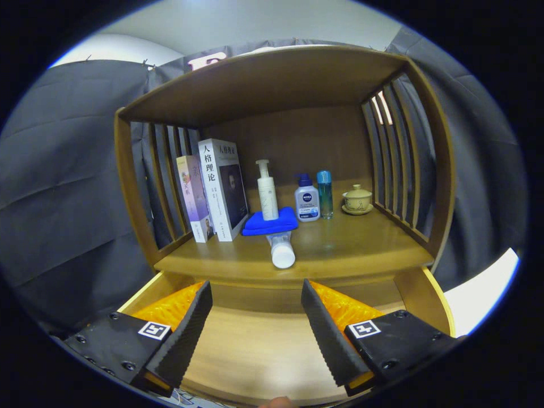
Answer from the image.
Input: Find the saucer. Give the pixel, then the depth in inches. Write "skip" for anything that's not in the picture.
Output: x=358, y=212, 18.1 inches
Input: Where in the image can you see a white pump bottle? Write "skip" for anything that's not in the picture.
Output: x=267, y=190
Input: Let me know the depth of the surface at x=357, y=256. Use inches. Number only.
Output: 10.8
Input: Tell me how far into the scene the blue cloth sits, measured from the camera. Use inches. Number only. Write "skip" for anything that's not in the picture.
Output: 17.4
Input: Is a white tube visible? (yes/no)
Output: yes
Input: Check: the surface at x=349, y=95 nearer than 30 inches to camera? (yes/no)
Output: yes
